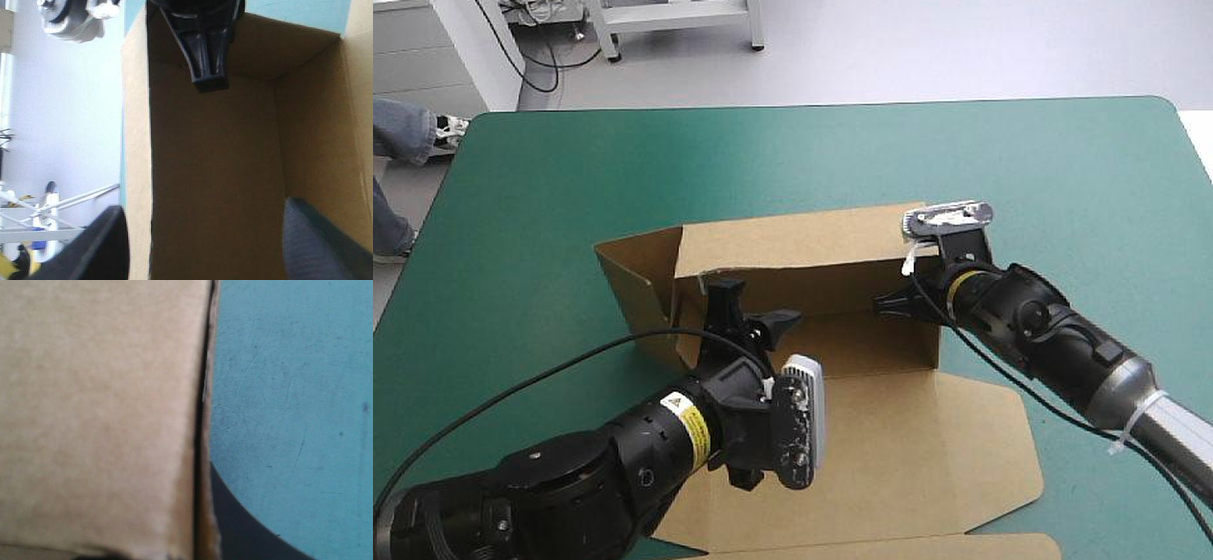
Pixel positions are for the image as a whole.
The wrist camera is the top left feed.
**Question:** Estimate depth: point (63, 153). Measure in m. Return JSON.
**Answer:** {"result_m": 3.437}

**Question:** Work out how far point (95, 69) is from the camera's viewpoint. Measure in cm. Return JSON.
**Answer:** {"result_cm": 306.3}

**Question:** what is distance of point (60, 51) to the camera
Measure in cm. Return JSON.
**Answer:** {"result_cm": 376.8}

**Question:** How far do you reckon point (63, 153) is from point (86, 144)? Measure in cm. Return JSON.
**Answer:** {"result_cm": 48.4}

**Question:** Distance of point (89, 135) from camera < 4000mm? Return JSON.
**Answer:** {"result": true}

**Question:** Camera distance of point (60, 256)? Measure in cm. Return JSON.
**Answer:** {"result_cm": 8.8}

